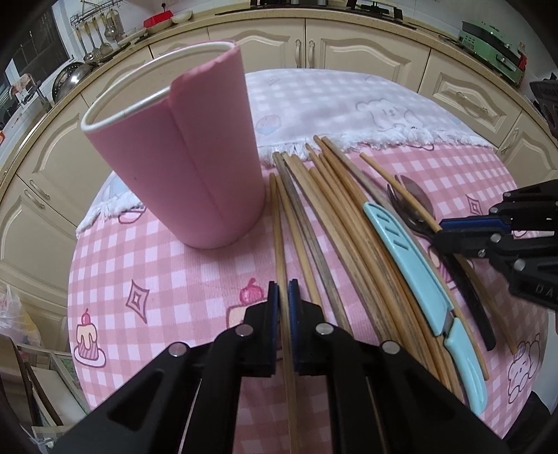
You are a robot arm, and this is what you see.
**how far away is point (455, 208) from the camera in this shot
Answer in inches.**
about 5.7 in

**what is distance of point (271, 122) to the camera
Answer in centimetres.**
about 19.5 cm

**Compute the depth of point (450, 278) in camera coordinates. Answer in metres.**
about 0.119 m

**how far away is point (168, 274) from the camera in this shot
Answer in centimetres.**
about 13.5 cm

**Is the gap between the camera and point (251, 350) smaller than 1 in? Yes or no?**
no

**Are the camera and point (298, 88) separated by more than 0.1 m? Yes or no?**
yes

